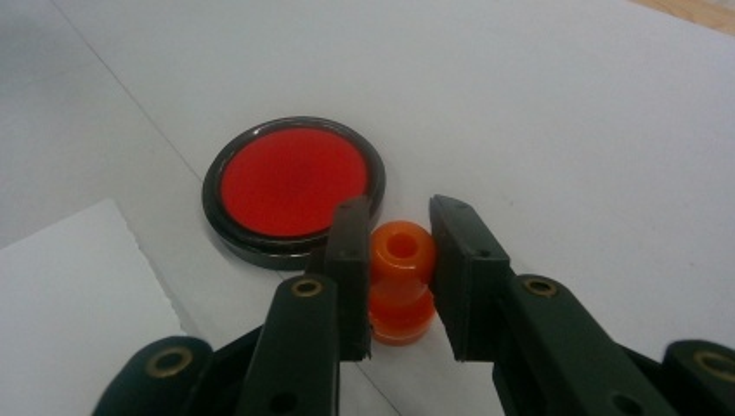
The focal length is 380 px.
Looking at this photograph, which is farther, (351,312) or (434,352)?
(434,352)

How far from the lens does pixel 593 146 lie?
6.75 inches

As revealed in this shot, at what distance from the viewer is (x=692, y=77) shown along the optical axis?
8.06 inches

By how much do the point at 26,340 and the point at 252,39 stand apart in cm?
18.7

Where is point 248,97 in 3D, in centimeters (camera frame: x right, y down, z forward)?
(-6.1, -5.7, 19.4)

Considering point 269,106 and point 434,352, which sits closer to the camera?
point 434,352

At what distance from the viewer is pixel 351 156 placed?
0.495ft

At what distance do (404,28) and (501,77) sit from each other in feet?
0.238

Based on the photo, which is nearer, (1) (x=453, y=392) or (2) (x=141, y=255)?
(1) (x=453, y=392)

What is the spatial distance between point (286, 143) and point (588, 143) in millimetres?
137

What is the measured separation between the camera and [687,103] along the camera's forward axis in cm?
19.1

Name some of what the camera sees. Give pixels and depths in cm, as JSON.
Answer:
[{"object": "orange stamp", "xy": [401, 283], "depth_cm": 8.3}]

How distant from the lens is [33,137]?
17.6cm

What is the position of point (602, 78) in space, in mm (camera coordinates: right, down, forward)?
(129, -70, 204)

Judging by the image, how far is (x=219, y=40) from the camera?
229 mm

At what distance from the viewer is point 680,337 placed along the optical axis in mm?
119

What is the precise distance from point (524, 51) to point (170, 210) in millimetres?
208

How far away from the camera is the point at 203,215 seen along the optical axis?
0.486 ft
